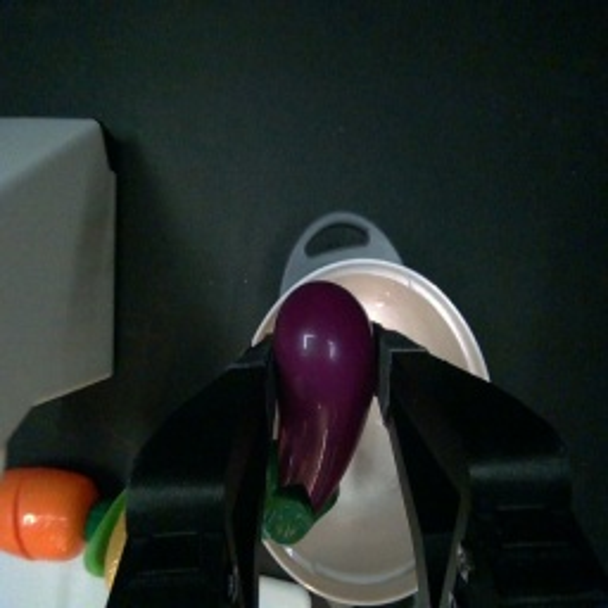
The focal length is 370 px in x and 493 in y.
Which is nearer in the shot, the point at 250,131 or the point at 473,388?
the point at 473,388

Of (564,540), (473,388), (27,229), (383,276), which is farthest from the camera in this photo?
(383,276)

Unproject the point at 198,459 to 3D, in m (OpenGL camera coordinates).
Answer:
(-0.021, -0.023, -0.074)

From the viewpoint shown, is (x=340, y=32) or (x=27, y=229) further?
(x=340, y=32)

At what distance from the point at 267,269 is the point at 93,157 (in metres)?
0.095

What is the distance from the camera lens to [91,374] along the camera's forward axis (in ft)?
0.620

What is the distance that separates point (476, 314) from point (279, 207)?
0.113 metres

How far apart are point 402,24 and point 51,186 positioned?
7.12 inches

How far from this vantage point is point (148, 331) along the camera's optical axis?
0.676ft

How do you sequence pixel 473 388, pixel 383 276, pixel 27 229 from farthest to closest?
pixel 383 276
pixel 27 229
pixel 473 388

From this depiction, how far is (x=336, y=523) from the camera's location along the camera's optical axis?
0.642ft

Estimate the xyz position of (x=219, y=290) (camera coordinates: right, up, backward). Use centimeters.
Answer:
(-4.7, 0.5, -20.4)

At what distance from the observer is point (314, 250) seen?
201 mm

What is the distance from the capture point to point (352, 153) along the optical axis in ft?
0.658

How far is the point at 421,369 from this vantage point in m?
0.104

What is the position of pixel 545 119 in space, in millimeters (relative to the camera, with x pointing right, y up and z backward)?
(127, 72, -196)

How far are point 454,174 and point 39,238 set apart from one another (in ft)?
0.637

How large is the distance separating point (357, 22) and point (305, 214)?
8.4 centimetres

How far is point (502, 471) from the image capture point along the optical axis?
7.1 cm

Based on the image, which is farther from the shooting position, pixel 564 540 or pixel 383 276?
pixel 383 276

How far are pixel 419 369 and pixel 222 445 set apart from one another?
0.186ft

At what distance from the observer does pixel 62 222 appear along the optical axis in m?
0.159

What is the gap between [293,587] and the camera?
20.1 centimetres
